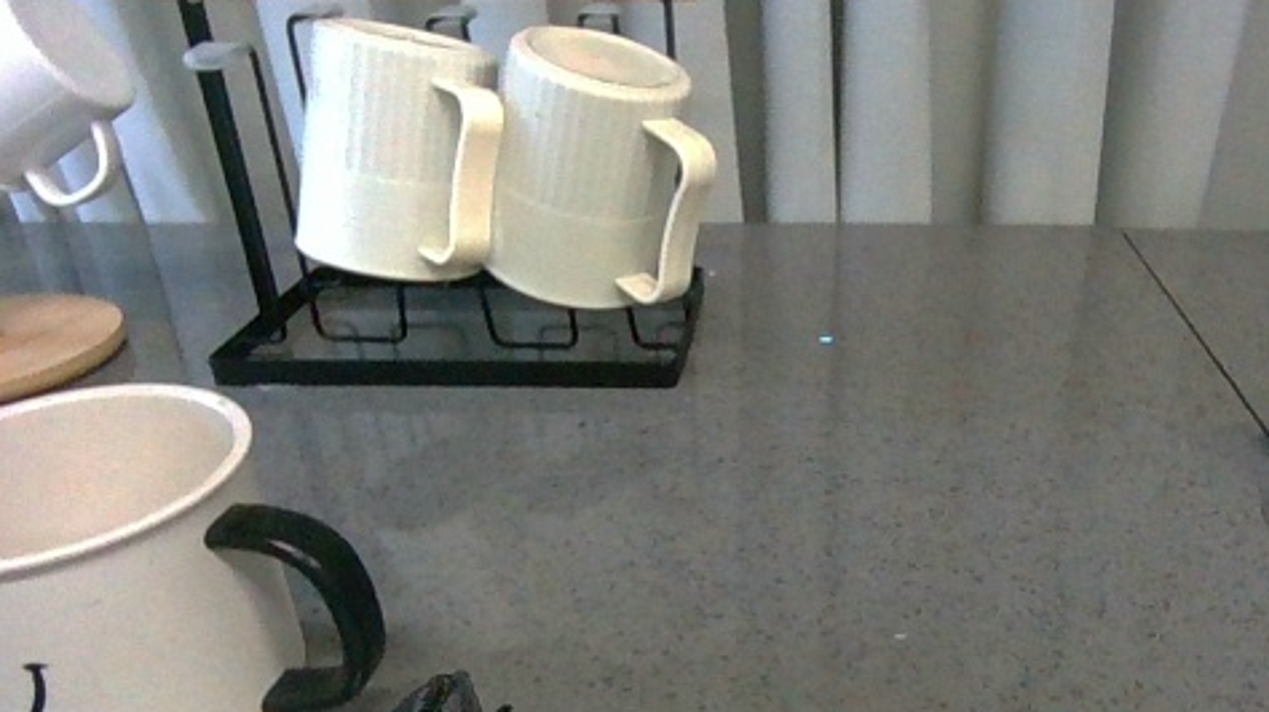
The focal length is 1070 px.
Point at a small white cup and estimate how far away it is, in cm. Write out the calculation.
Location: (402, 113)
Endpoints: (389, 276), (410, 31)
Apparent span = √((410 - 389)² + (276 - 31)²) = 246 px
Real span ≈ 10.1 cm
Depth = focal length · real span / apparent span = 1070 · 10.1 / 246 = 43.9 cm
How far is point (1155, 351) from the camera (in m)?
0.551
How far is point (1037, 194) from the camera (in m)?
0.737
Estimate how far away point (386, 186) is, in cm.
44.3
